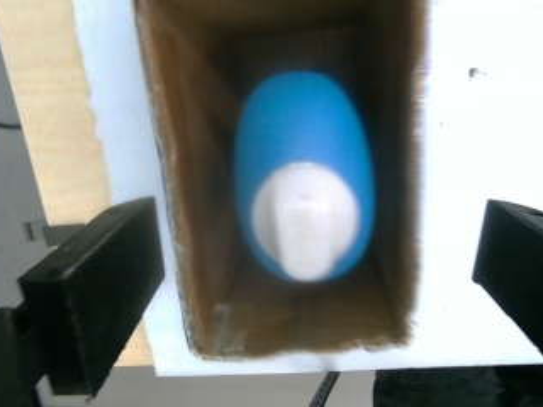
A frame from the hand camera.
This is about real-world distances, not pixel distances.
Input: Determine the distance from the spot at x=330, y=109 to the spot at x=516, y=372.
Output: 51 cm
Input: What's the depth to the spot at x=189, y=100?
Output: 17 cm
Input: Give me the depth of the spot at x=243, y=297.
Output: 20 cm
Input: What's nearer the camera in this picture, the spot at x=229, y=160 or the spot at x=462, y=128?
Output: The spot at x=229, y=160
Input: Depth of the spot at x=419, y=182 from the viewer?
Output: 14 cm
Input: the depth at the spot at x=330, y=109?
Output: 15 cm
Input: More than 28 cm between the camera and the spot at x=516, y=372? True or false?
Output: True
